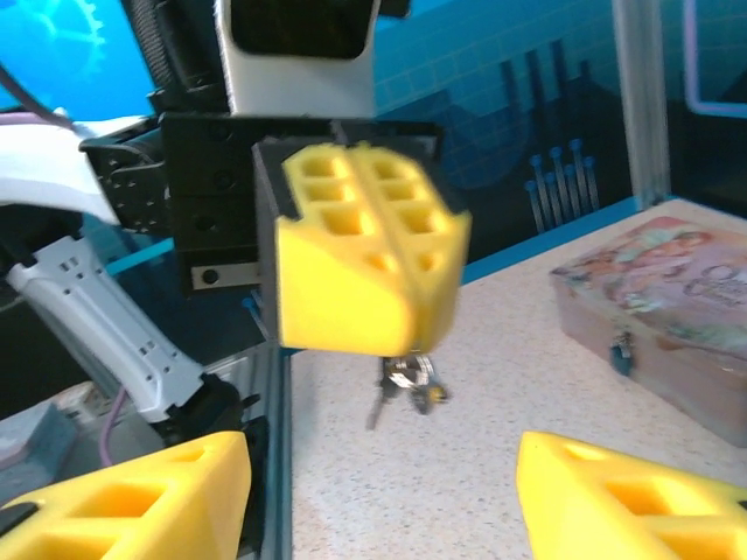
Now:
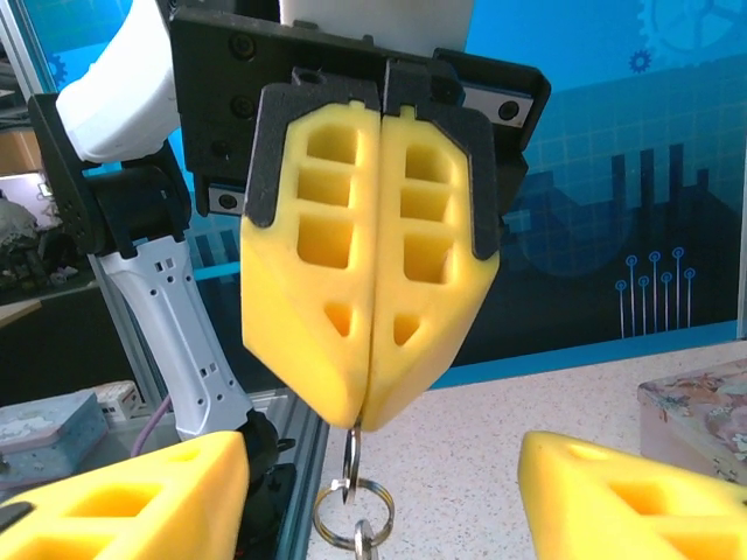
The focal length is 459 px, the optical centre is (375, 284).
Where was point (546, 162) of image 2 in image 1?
[440, 81]
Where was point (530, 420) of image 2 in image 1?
[469, 325]
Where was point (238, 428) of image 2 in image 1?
[195, 394]
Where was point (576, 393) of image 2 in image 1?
[505, 292]
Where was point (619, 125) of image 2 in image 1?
[500, 31]
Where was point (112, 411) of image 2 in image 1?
[77, 414]
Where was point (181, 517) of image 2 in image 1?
on the gripper
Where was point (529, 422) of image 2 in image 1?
[468, 327]
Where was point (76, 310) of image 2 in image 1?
[10, 329]
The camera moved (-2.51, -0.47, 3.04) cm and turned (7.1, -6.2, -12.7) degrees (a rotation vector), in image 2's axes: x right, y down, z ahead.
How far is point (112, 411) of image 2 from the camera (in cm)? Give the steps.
In image 1: (77, 414)
Lens distortion: small
With the camera's turn undone = (77, 414) rotated by (-7.1, 6.2, 12.7) degrees = (108, 404)
Disparity in y = 404 - 411 = -7 px, too small to triangulate
Depth by eye ≈ 79.1 cm
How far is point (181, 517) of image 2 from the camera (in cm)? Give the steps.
In image 1: it moves with the camera, so can't triangulate
Depth by eye ≈ 6.6 cm
